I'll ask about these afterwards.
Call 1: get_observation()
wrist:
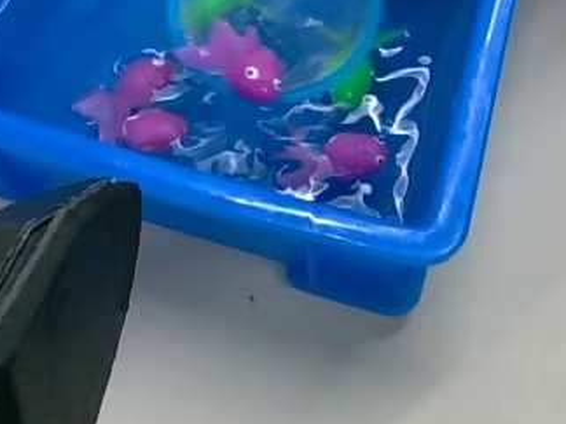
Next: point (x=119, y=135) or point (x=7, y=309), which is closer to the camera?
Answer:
Point (x=7, y=309)
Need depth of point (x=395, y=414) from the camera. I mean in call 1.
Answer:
About 218 millimetres
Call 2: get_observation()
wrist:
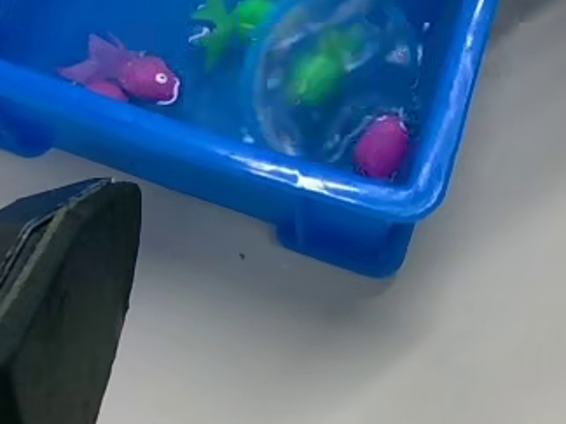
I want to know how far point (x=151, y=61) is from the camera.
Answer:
About 248 millimetres
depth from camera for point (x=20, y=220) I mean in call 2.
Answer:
About 77 millimetres
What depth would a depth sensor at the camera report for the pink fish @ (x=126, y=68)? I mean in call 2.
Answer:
About 247 millimetres
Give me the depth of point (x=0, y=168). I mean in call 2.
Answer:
About 264 millimetres
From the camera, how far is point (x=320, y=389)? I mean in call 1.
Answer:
About 222 millimetres
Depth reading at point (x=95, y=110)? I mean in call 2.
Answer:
About 190 millimetres
